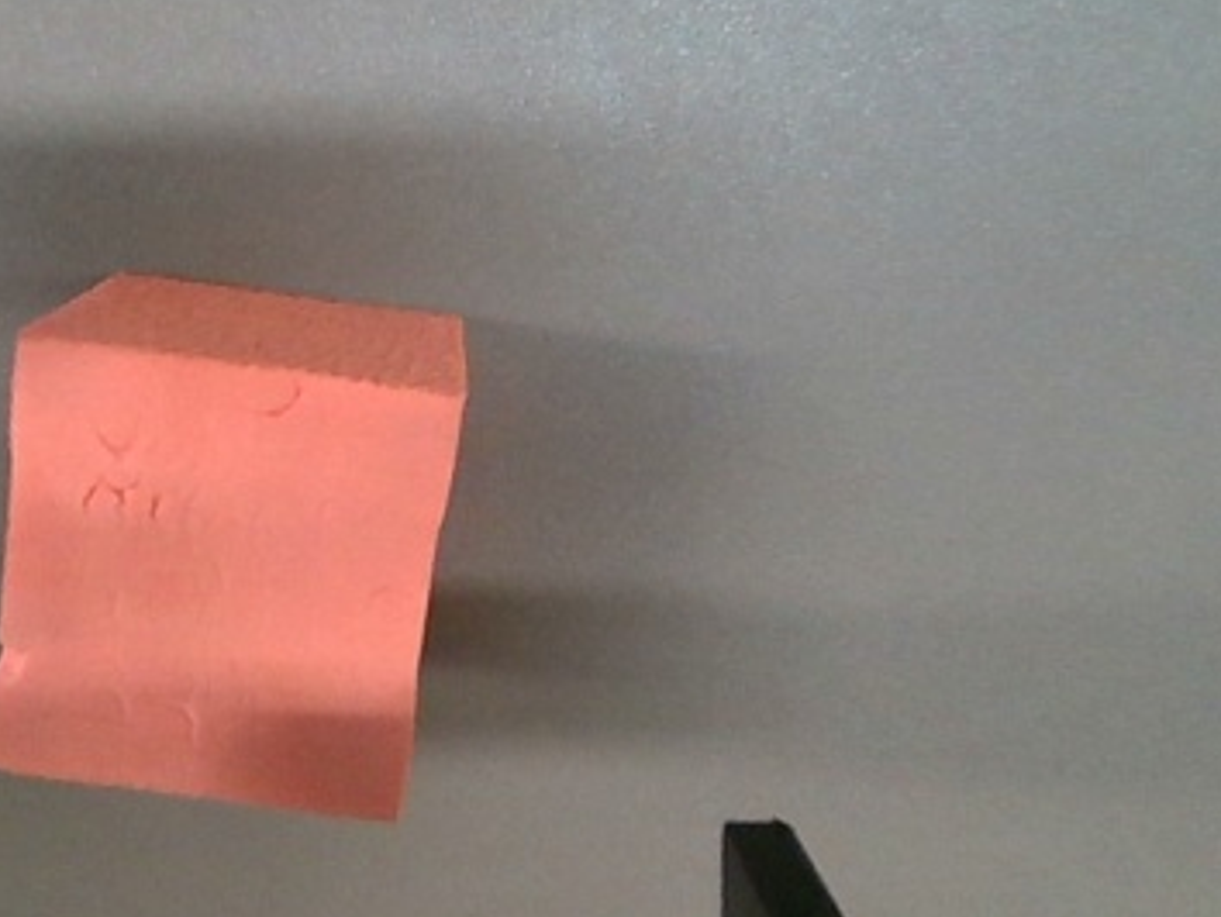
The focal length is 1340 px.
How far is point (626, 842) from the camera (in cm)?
24.5
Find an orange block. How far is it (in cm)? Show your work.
Location: (219, 553)
Edge pixels: (7, 515), (431, 570)
Size in pixels = √((431 − 7)² + (570 − 515)²) = 428 px
Physical size ≈ 5.8 cm
Depth = focal length × physical size ÷ size in pixels = 1340 × 5.8 ÷ 428 = 18.2 cm
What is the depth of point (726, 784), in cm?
24.2
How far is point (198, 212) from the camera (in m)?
0.223
